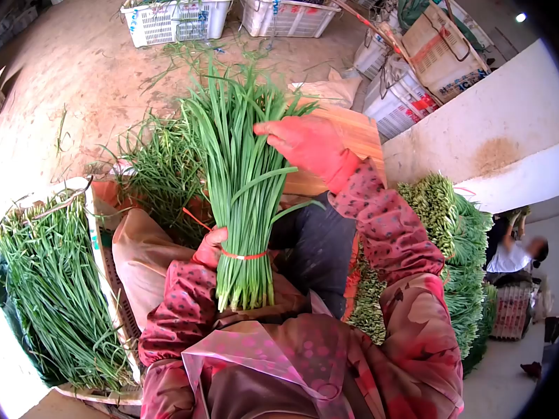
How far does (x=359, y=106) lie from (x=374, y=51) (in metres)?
0.463

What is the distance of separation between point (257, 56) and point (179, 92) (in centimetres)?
54.3

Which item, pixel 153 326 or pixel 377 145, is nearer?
pixel 153 326

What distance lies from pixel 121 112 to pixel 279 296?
1098 mm

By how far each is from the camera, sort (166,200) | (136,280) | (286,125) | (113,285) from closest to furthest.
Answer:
(286,125) < (136,280) < (113,285) < (166,200)

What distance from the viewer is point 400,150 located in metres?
1.002

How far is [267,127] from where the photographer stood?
28.8 cm

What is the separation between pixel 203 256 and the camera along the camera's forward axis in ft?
1.251

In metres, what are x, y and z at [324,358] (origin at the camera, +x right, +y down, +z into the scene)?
(0.059, 0.181, 0.212)

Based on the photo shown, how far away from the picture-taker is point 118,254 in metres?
0.328

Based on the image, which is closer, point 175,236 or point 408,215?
point 408,215

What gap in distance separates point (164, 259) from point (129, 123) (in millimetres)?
823

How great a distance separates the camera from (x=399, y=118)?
3.359ft

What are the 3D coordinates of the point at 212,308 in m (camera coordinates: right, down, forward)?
(-0.131, 0.199, 0.383)

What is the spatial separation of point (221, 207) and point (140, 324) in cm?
31.9

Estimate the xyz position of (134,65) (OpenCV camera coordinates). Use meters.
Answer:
(-0.857, -0.885, 0.853)

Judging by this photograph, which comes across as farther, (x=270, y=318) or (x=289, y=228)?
(x=289, y=228)

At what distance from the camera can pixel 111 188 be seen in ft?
2.319

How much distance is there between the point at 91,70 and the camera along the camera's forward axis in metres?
0.711

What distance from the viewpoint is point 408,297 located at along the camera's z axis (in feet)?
0.791

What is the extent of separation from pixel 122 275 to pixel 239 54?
1339mm

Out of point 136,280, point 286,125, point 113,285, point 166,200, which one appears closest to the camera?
point 286,125

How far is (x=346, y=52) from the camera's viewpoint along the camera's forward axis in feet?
4.279
